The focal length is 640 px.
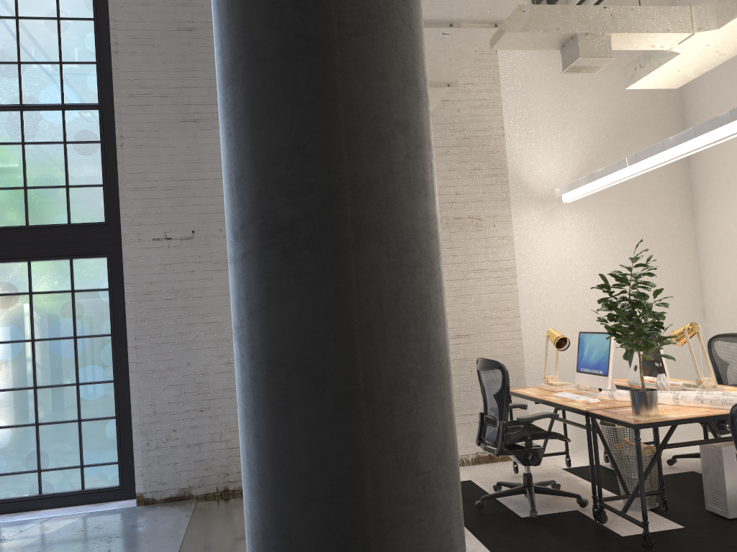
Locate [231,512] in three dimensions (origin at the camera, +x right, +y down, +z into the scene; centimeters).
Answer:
(-109, 180, 508)

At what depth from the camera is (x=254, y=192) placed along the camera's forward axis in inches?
54.9

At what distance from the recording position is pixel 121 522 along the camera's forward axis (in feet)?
16.5

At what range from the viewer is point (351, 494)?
1.31 meters

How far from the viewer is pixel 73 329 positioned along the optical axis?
5.77 m

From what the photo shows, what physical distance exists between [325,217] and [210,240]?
4.58 meters

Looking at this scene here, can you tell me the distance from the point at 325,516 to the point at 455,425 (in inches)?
15.1

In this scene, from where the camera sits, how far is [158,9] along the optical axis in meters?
5.76

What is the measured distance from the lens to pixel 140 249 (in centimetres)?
561

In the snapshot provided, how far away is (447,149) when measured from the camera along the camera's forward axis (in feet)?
20.2

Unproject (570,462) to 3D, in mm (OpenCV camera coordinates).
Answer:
(1757, 1540, 5556)

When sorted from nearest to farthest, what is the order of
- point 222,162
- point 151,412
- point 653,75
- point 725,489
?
point 222,162
point 725,489
point 653,75
point 151,412

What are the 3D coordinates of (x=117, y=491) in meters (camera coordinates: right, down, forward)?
(-2.24, 1.84, 5.70)

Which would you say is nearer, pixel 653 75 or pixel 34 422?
pixel 653 75

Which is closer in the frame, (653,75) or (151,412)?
(653,75)

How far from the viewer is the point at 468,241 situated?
6.12 meters

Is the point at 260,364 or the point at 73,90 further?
the point at 73,90

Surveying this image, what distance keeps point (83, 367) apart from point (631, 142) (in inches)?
226

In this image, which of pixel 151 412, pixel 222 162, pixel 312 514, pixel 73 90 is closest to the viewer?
pixel 312 514

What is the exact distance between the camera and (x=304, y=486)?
1.33 metres

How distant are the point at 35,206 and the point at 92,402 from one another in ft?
6.06

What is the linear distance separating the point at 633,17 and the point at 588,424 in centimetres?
260

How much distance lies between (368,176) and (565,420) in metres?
4.19
